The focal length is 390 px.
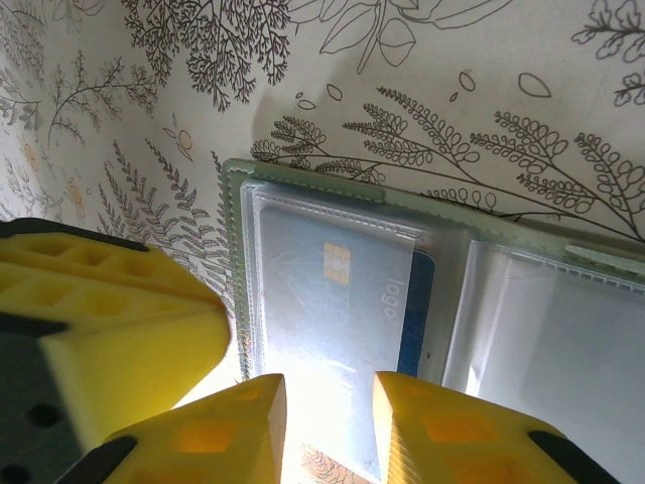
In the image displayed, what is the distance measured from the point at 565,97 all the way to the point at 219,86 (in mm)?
100

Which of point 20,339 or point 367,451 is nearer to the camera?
point 20,339

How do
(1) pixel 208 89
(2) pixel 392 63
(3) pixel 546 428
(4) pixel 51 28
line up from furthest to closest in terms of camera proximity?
(4) pixel 51 28, (1) pixel 208 89, (2) pixel 392 63, (3) pixel 546 428

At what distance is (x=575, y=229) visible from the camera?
0.08 meters

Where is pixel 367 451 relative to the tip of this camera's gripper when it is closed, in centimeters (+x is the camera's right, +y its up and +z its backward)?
(1.4, -4.0, -4.7)

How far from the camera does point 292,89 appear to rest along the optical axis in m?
0.11

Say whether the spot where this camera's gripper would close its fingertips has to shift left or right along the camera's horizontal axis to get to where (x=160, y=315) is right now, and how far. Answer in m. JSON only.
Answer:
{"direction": "left", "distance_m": 0.040}

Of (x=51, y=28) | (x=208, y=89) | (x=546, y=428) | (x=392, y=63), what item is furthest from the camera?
(x=51, y=28)

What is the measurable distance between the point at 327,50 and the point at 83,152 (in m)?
0.17

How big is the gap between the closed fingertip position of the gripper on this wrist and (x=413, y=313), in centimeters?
3.0

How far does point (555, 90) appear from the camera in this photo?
74 millimetres

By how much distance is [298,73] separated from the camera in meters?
0.11

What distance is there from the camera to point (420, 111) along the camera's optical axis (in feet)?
0.30

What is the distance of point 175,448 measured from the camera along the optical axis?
6.4cm

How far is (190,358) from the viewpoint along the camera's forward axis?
0.320 feet

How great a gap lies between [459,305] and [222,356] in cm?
6.3

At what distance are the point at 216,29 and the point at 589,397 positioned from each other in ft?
0.46

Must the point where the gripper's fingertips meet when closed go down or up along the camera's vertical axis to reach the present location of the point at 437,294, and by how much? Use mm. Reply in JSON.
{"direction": "up", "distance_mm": 22}

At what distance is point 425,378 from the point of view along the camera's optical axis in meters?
0.11

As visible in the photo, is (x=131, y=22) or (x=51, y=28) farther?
(x=51, y=28)

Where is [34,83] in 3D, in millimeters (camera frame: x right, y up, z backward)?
(-159, 87, -213)

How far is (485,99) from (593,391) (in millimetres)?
69

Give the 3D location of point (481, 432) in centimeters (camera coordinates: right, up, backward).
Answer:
(2.7, -3.3, -6.7)

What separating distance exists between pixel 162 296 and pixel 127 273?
0.02 metres

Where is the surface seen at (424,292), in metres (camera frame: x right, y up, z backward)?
(0.025, -0.013, -0.101)

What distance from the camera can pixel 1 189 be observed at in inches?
12.63

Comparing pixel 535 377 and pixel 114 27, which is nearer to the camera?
pixel 535 377
